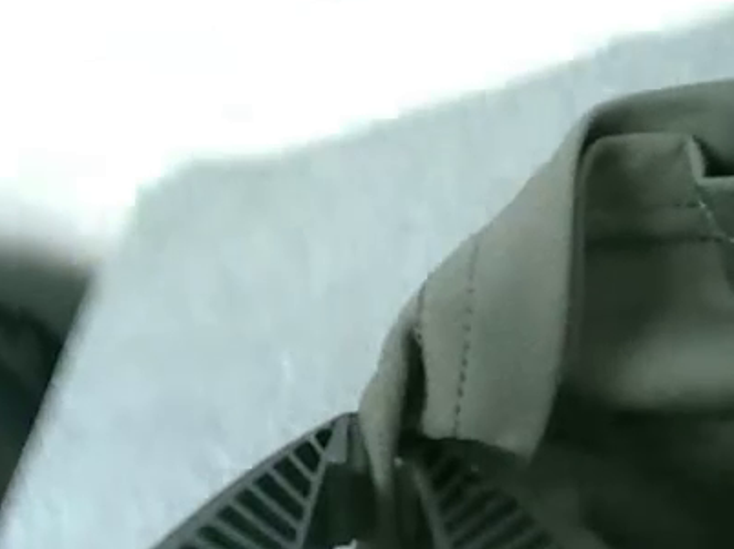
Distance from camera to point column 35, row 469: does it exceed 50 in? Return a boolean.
false
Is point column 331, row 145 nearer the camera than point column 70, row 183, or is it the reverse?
point column 331, row 145
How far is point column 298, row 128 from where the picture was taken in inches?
22.8 in
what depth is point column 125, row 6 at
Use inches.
20.3 in
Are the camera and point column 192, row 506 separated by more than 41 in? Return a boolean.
false
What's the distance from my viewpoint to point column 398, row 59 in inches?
20.3 in
